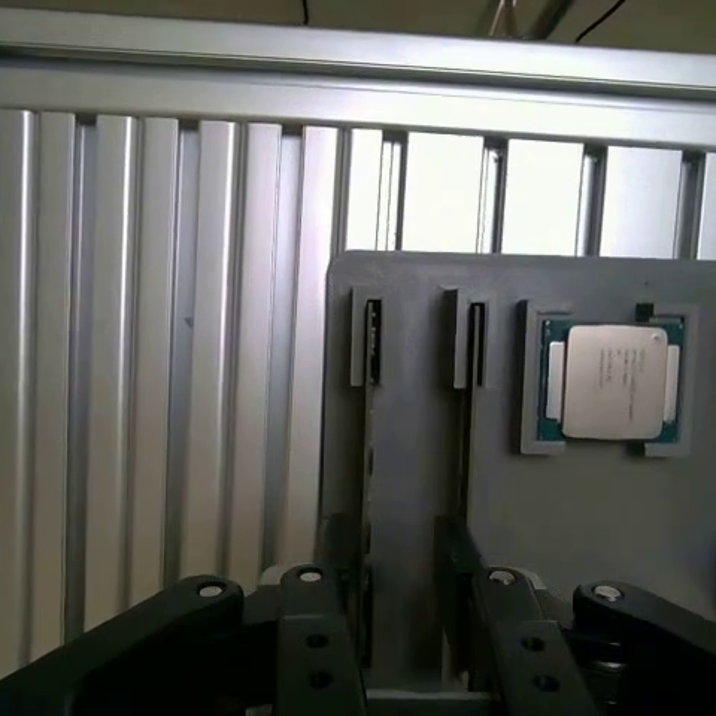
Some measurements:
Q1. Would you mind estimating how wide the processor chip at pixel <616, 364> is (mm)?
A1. 39mm

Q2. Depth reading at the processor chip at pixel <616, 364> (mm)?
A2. 215mm

